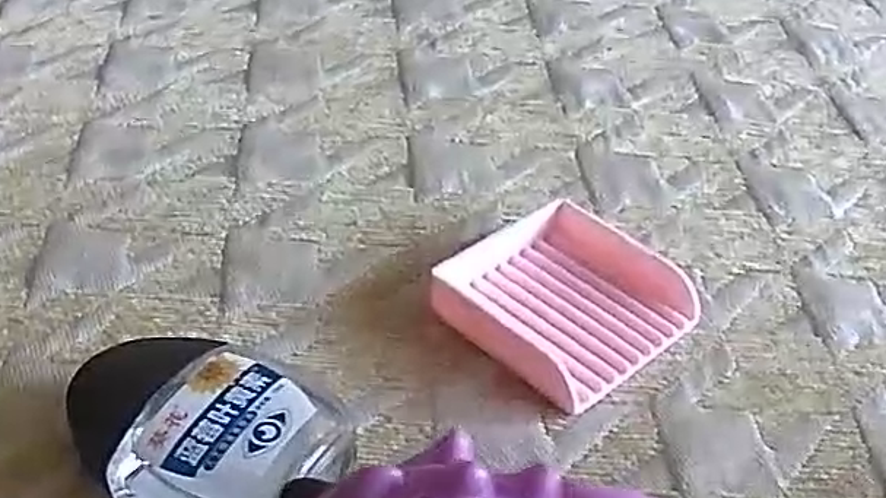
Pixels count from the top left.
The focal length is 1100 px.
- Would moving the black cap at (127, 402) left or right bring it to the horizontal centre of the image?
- Right.
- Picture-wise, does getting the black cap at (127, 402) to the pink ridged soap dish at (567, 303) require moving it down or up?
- Up.
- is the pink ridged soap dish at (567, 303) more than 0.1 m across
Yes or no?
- No.
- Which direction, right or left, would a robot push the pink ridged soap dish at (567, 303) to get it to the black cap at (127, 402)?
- Left.
